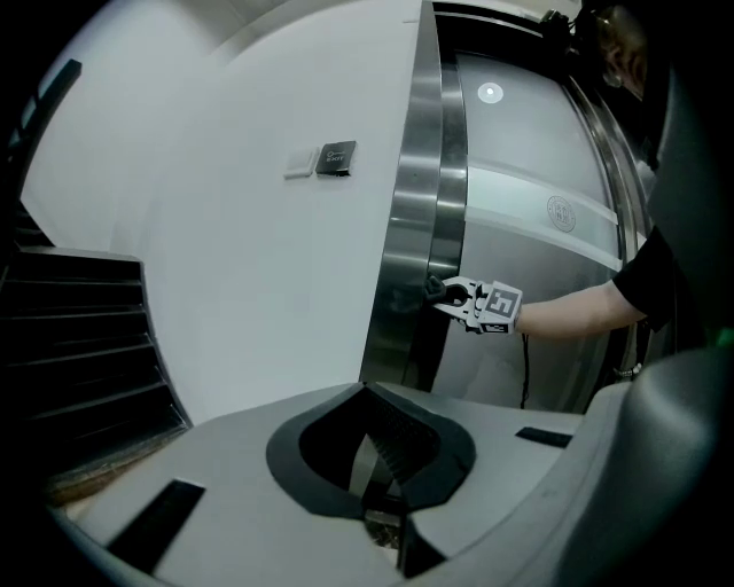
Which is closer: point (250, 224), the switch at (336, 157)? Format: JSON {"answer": "switch at (336, 157)"}
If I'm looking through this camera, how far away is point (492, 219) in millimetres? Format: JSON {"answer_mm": 403}
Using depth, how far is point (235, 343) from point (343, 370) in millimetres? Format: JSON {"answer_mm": 330}
